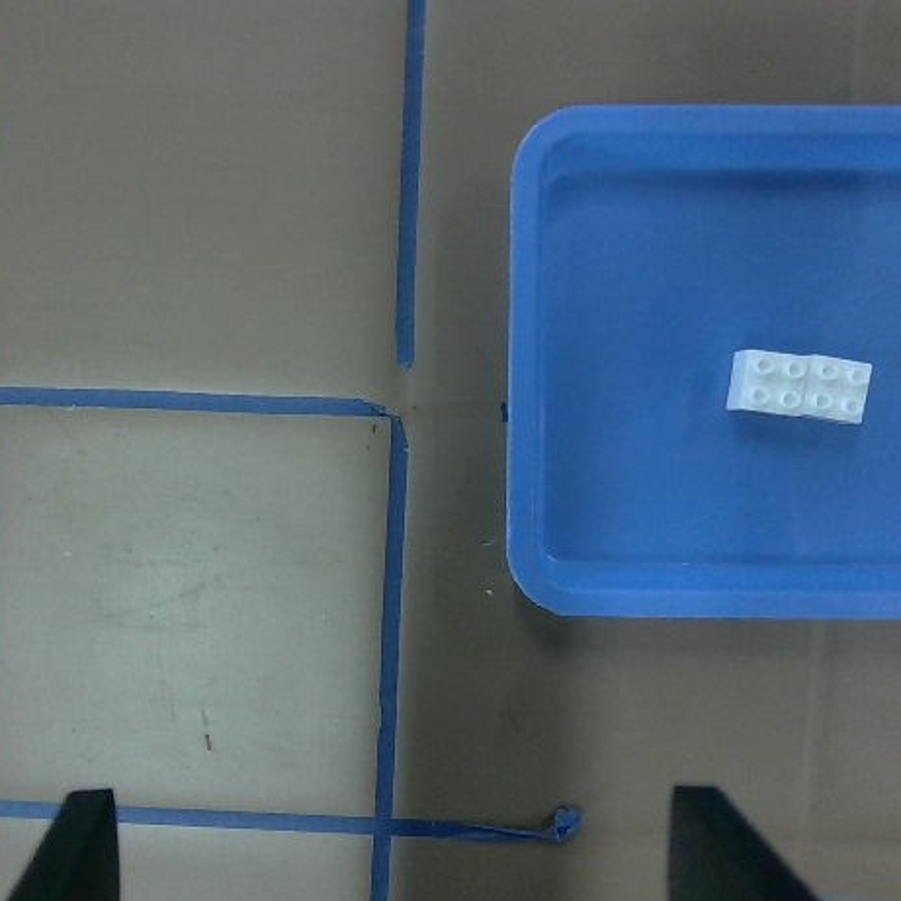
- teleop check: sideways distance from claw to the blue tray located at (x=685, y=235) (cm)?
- It's 18.1 centimetres to the right.
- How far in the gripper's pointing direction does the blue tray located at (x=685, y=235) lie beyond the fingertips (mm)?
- 358 millimetres ahead.
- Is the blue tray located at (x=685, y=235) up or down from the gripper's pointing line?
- Go up.
